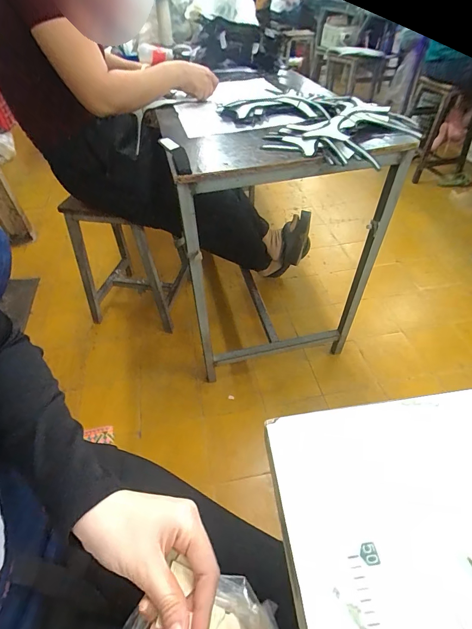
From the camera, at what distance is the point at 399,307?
1.31 m

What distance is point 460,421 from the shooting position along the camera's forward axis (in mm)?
255

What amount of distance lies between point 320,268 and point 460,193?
93.7cm

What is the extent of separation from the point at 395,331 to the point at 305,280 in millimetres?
403

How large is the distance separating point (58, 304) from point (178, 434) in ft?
2.75

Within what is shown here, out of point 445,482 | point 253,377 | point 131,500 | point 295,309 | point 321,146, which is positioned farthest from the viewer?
point 295,309

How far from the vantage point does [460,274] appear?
1.38m

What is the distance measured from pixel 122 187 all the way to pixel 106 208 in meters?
0.09

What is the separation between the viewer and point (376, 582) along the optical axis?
0.632ft

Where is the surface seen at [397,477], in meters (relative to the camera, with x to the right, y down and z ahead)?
(0.114, 0.114, 0.233)

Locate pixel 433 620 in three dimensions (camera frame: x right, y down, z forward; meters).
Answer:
(0.107, 0.167, 0.180)

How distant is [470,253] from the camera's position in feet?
4.68

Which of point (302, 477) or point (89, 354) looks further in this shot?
point (89, 354)

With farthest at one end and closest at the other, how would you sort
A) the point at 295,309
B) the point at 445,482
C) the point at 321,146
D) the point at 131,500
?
1. the point at 295,309
2. the point at 321,146
3. the point at 131,500
4. the point at 445,482

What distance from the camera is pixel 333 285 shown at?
1386 millimetres

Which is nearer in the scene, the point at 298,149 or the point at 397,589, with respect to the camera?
the point at 397,589

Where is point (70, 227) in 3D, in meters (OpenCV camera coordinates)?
(-0.520, -0.274, 1.042)

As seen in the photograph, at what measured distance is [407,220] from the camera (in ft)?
5.12

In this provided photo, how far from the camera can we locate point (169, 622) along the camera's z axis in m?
0.21

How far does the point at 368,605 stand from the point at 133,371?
3.505 ft

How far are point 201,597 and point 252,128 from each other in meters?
0.77

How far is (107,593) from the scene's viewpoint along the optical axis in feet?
1.16

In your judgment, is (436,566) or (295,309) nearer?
(436,566)
